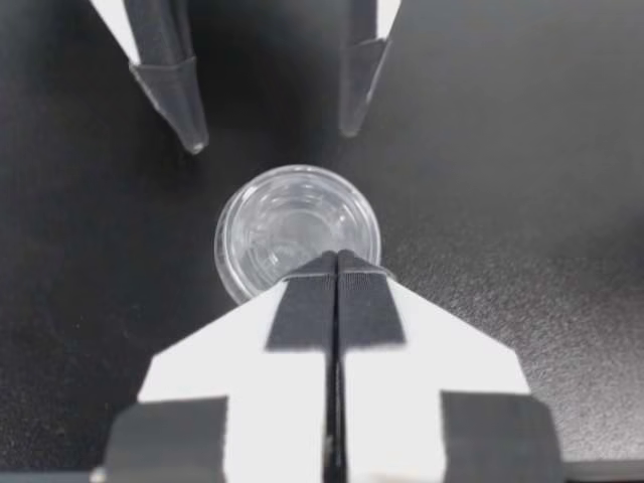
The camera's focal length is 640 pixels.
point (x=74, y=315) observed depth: 177 millimeters.
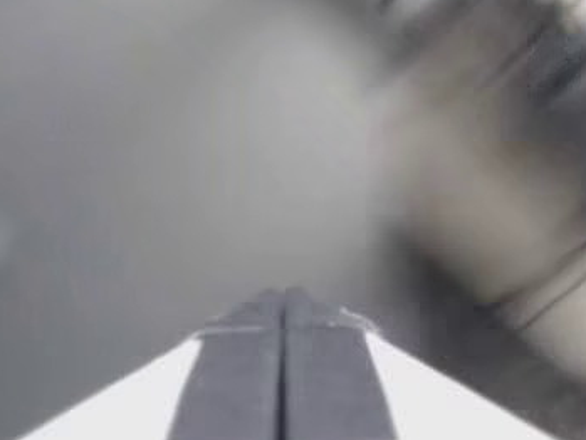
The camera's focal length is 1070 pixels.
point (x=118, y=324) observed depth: 352 millimeters.
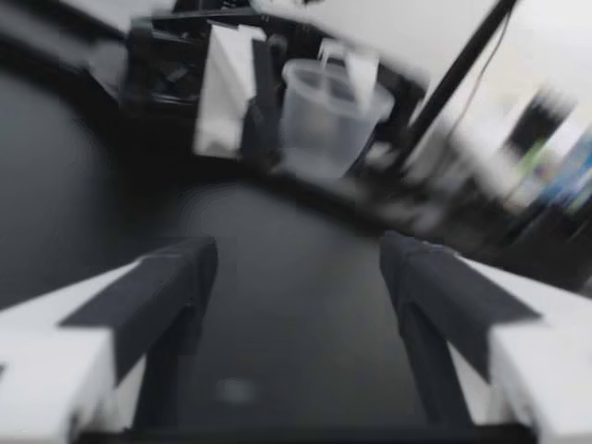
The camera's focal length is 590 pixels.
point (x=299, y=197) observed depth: 633 millimeters.
